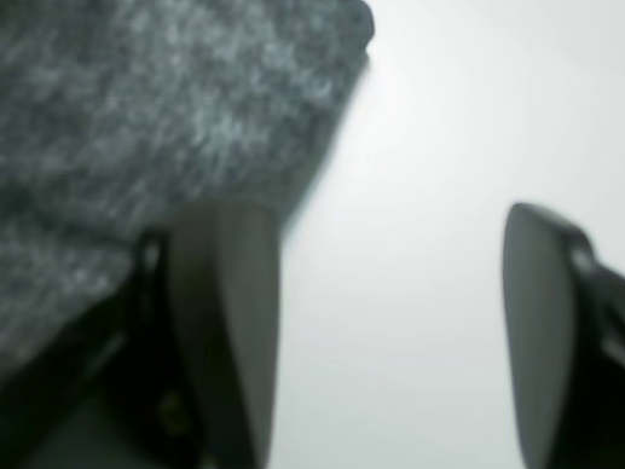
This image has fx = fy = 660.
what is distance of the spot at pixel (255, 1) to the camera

22.7 cm

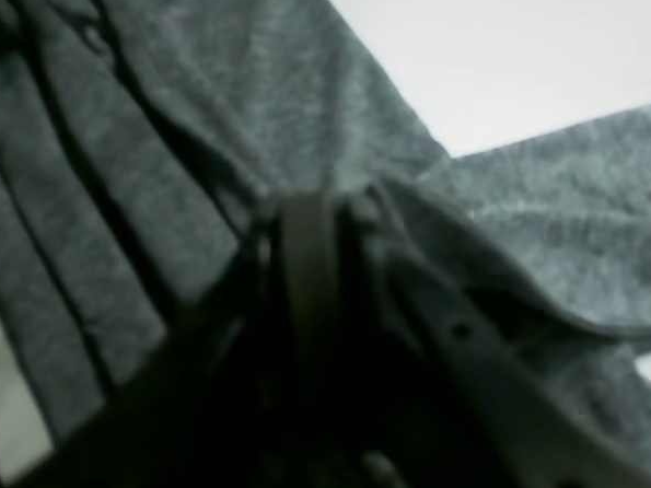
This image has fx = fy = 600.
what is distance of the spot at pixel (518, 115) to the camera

26.5 cm

